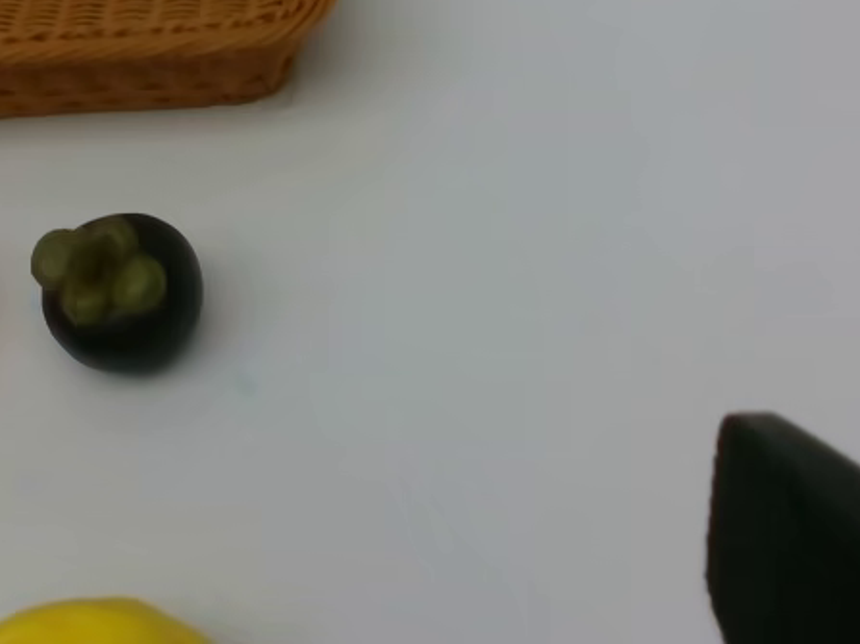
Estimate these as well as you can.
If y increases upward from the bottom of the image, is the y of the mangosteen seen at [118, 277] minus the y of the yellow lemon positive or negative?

positive

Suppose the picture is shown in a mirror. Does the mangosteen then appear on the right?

yes

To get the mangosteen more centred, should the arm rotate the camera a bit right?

no

